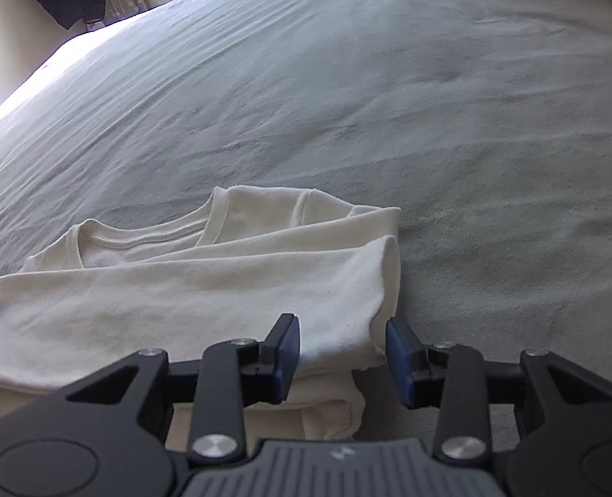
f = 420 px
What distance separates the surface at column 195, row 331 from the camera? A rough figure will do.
about 22 cm
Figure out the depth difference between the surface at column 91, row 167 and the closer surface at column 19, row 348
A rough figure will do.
about 19 cm
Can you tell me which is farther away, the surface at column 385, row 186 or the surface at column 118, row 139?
the surface at column 118, row 139
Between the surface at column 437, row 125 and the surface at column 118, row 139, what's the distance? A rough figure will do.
about 38 cm
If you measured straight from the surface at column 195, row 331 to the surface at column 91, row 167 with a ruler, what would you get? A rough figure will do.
about 33 cm
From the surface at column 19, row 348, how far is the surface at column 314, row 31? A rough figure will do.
about 49 cm
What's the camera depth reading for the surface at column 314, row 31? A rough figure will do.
about 50 cm
